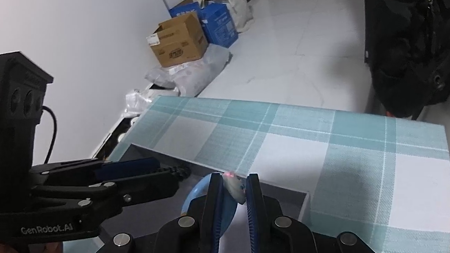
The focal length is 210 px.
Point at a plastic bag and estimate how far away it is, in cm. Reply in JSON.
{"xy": [192, 77], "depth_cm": 102.6}
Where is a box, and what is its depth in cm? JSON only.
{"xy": [178, 41], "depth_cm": 100.9}
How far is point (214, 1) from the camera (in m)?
1.23
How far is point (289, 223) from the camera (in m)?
0.08
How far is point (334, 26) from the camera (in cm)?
116.6
